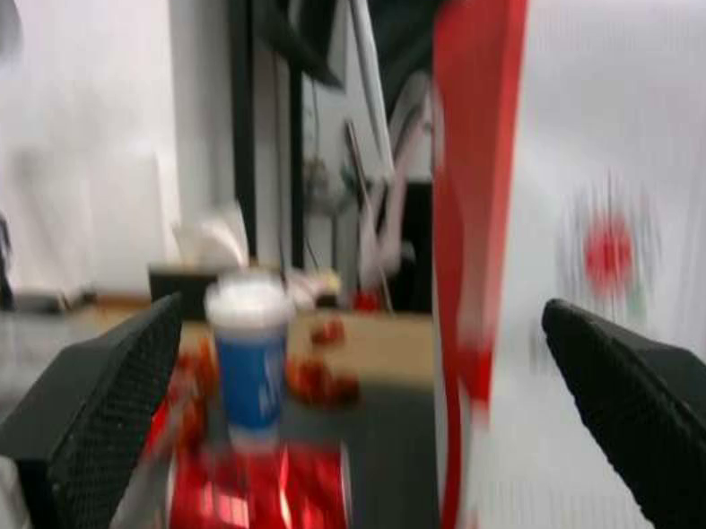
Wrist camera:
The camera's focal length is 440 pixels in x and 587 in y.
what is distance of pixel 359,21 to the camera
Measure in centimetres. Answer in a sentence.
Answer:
The camera is separated from pixel 359,21 by 124.5 centimetres.
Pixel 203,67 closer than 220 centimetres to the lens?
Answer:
yep
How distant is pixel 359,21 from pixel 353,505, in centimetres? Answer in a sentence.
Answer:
The segment joining pixel 353,505 and pixel 359,21 has a length of 110.0 centimetres.
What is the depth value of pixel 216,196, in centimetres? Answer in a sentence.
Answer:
From the lens, pixel 216,196 is about 101.9 centimetres away.
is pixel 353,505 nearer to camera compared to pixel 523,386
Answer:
nope
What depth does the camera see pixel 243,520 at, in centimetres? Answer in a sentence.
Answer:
From the viewpoint of this photo, pixel 243,520 is 30.9 centimetres away.
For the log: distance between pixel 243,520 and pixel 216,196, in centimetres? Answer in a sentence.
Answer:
The direct distance between pixel 243,520 and pixel 216,196 works out to 79.6 centimetres.
